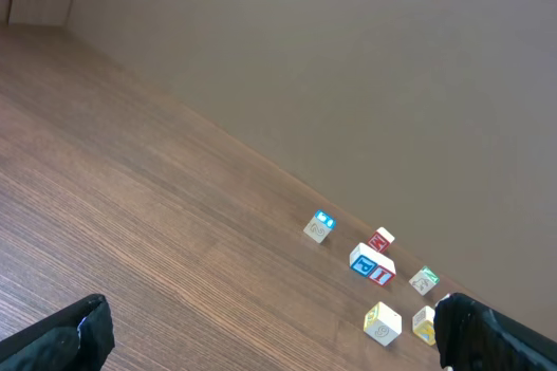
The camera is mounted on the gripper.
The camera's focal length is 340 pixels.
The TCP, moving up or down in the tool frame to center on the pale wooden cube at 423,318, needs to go 27 centimeters down.
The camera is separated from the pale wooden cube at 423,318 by 44 centimeters.
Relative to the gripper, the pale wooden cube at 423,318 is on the right.
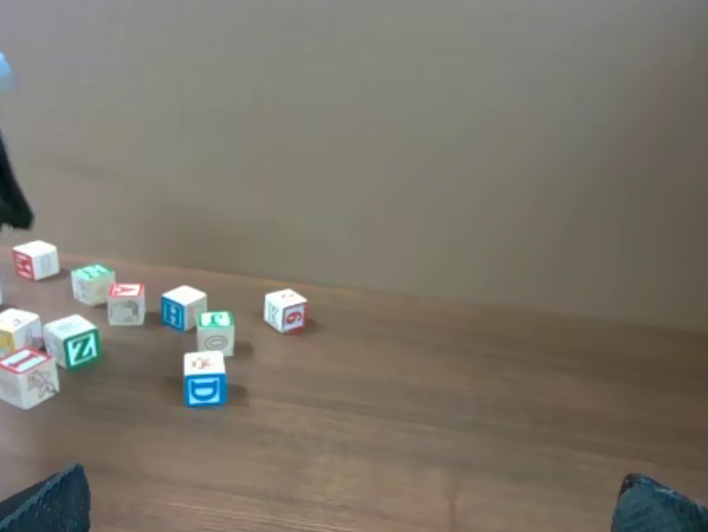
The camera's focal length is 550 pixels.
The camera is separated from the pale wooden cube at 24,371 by 37 centimeters.
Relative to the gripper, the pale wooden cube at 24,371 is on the left.
